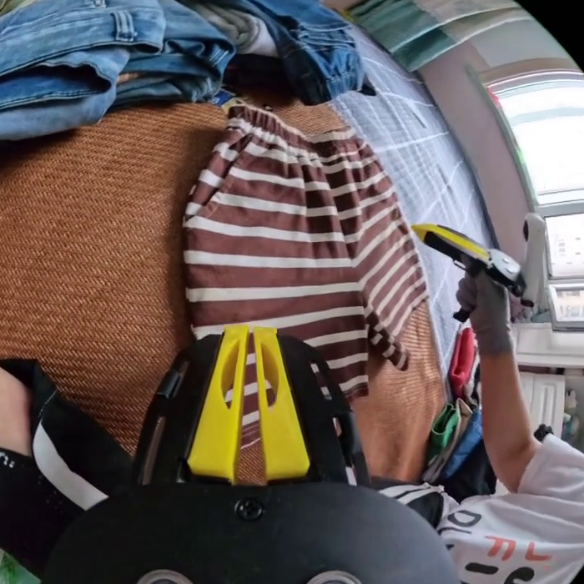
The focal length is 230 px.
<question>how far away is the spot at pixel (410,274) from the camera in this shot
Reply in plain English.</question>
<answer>The spot at pixel (410,274) appears at a camera distance of 614 millimeters.</answer>
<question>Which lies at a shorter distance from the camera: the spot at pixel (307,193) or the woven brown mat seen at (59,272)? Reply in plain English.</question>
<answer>Of the woven brown mat seen at (59,272) and the spot at pixel (307,193), the one nearer the lens is the woven brown mat seen at (59,272).</answer>
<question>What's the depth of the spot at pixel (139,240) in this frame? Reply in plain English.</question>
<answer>The estimated depth of the spot at pixel (139,240) from the camera is 225 millimeters.</answer>
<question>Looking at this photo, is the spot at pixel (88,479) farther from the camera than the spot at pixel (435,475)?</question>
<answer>no</answer>
